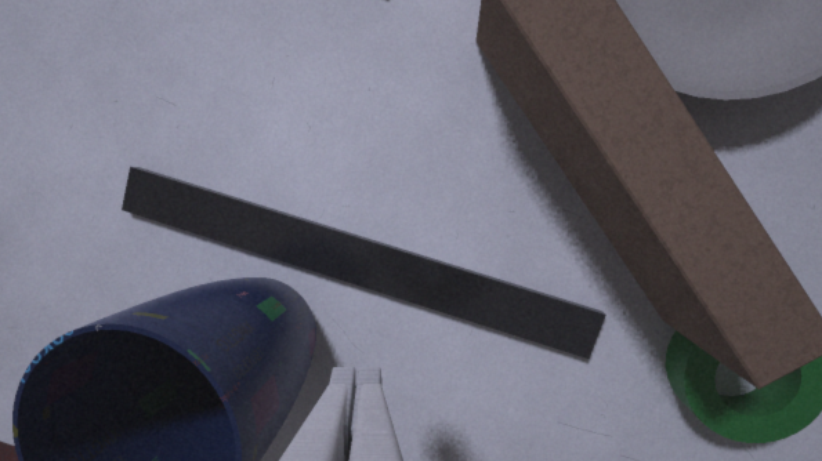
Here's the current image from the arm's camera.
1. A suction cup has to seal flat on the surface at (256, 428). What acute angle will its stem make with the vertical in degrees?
90°
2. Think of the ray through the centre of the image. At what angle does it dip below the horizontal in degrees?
82°
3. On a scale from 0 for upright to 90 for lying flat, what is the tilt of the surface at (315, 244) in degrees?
90°
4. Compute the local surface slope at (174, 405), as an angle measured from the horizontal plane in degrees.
84°
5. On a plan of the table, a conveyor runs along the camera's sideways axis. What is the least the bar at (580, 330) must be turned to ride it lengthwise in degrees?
17°
